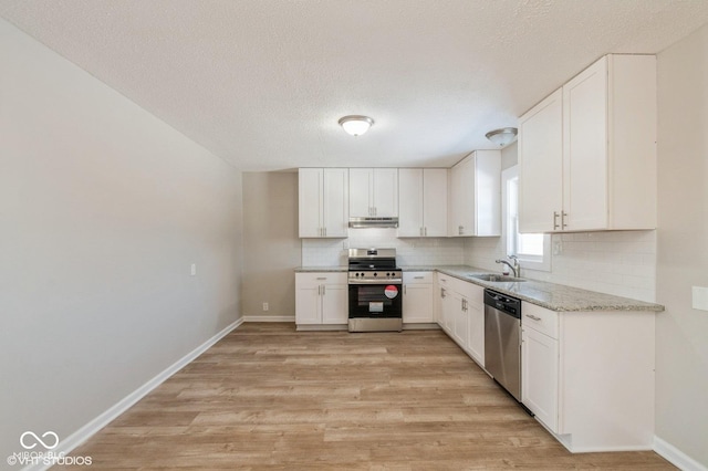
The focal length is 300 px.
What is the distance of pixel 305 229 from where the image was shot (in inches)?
191

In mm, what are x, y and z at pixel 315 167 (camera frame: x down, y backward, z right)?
(-1084, -4812, -608)

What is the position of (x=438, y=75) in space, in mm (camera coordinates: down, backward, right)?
(-1127, -2129, 596)

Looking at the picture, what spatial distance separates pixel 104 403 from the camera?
224 cm

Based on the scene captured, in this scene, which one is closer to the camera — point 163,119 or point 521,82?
point 521,82

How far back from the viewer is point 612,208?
1941mm

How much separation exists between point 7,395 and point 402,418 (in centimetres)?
240

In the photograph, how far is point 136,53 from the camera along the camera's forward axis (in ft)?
6.17

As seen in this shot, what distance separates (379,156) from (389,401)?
302 centimetres

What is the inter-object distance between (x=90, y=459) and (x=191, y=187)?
2548mm

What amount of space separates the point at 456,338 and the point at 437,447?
1.98m

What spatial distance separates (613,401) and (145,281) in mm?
3679

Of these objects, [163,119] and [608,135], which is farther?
[163,119]

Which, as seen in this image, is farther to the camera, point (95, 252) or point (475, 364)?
point (475, 364)

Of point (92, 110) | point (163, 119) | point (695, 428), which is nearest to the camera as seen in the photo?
point (695, 428)

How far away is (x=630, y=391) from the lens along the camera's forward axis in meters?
1.95

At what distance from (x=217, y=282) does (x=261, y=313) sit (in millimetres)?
1194

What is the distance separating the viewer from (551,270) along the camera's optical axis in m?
2.93

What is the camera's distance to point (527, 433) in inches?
84.4

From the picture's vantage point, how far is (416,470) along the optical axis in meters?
1.82

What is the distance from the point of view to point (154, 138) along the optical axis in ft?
9.32

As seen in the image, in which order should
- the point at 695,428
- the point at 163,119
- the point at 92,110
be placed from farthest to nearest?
1. the point at 163,119
2. the point at 92,110
3. the point at 695,428

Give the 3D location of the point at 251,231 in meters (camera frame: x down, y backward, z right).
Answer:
(-0.07, -5.14, -1.74)
